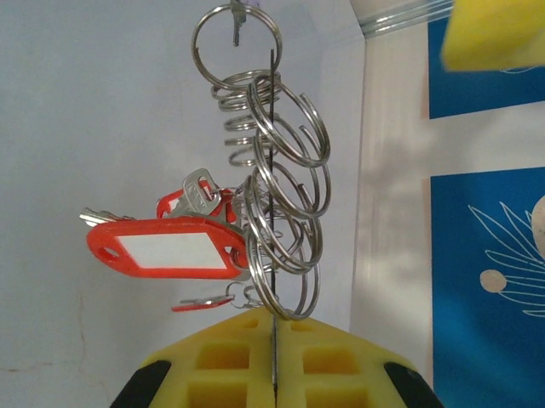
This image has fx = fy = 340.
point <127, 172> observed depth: 22 centimeters
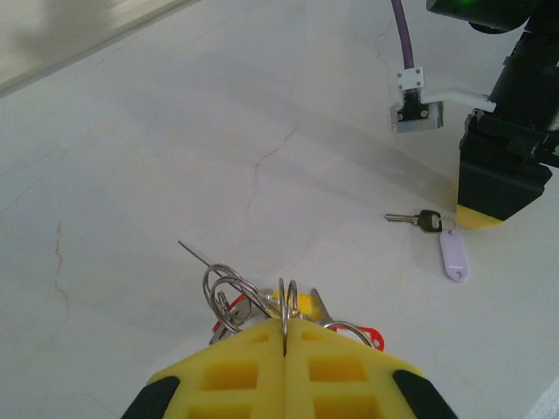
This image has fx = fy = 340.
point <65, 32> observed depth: 46 centimeters
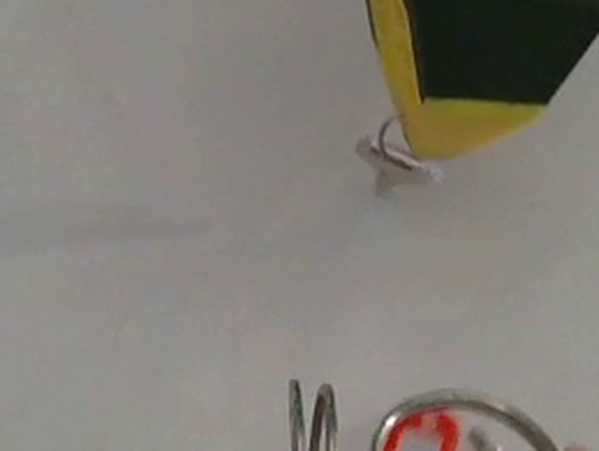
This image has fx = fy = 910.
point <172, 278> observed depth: 33 centimeters
